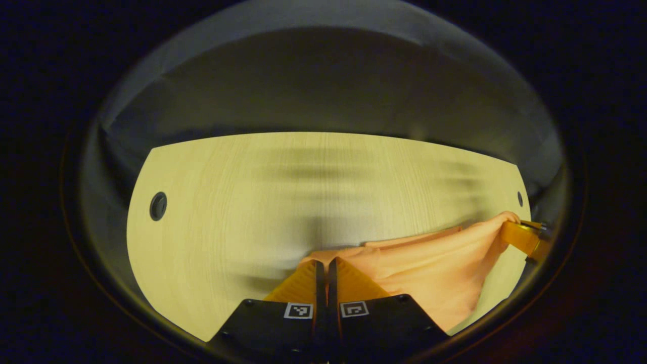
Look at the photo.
### Which is the more distant of the spot at 232,172 and the orange polo shirt at 430,258? Tell me briefly.
The spot at 232,172.

### Which is the more distant of the spot at 223,106 and the spot at 234,286? Tell me briefly.
The spot at 223,106.

### Roughly how far is the orange polo shirt at 430,258 from the light wooden table at 227,202 in the actual scene? Roughly is fine. Tell me briefly.
About 13 inches apart.

### What depth would a depth sensor at the camera report for the light wooden table at 227,202? Roughly is fine. Tell me briefly.
9 inches from the camera.

### Looking at this photo, what's the depth of the spot at 234,202? Roughly is fine. Tell me briefly.
The depth is 9 inches.

### So how far away from us is the spot at 385,114 in this picture? Roughly is fine. Tell me briefly.
Roughly 9 inches from the viewpoint.

### Roughly how far is the spot at 234,286 from the spot at 223,106 in the actual scene? Roughly is fine. Tell me briefly.
Around 12 inches.

### Guess how far the spot at 260,192 is from the lens. Roughly is fine. Tell me briefly.
Looks like 9 inches.

